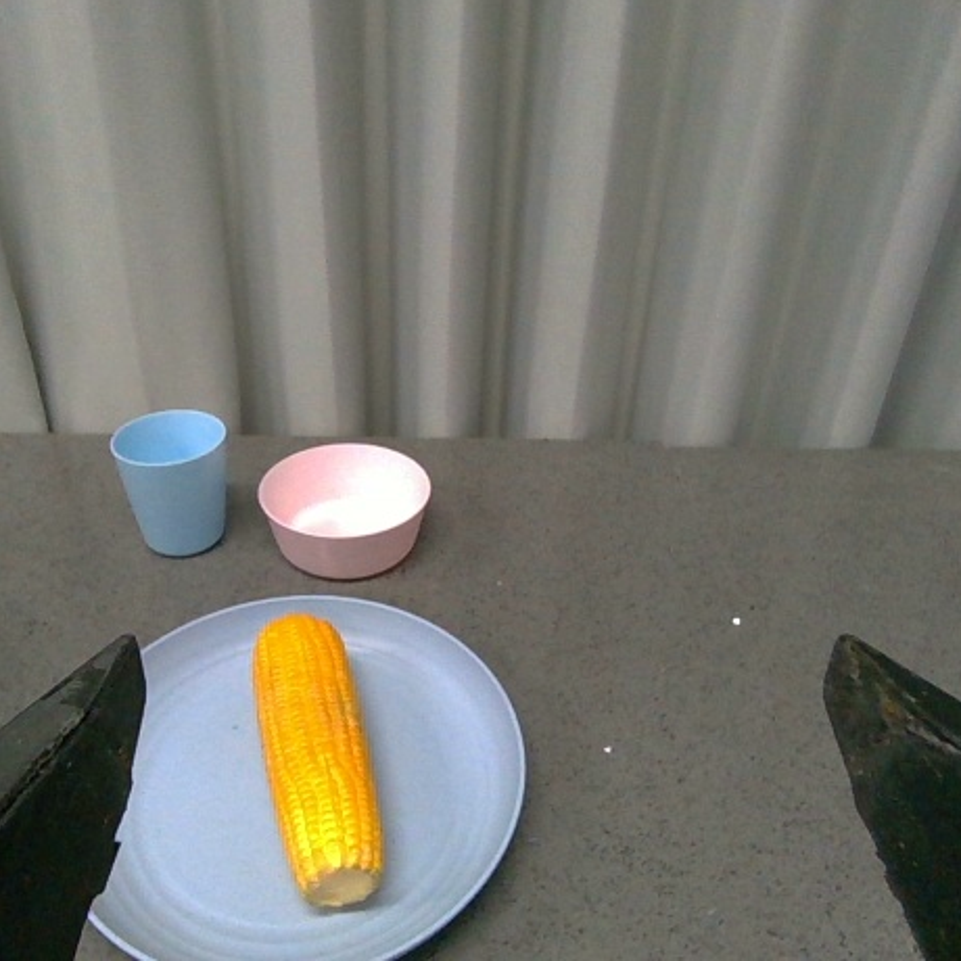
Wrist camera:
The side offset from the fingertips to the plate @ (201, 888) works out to 96 millimetres to the left.
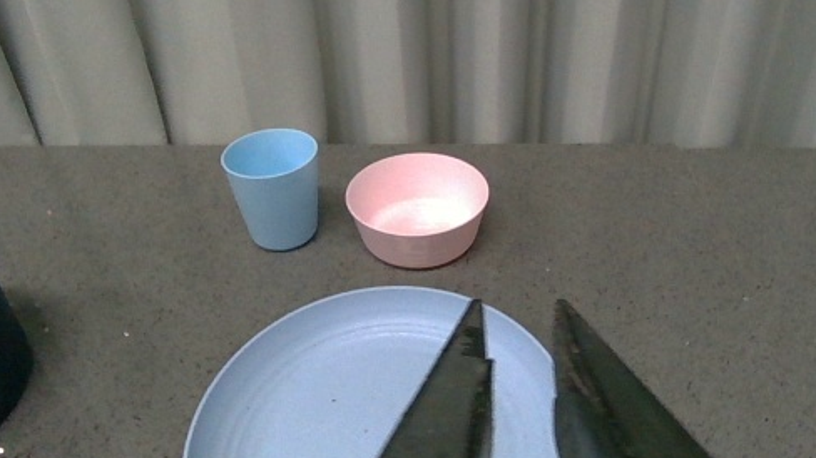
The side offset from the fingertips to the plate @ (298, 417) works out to 102 millimetres to the left.
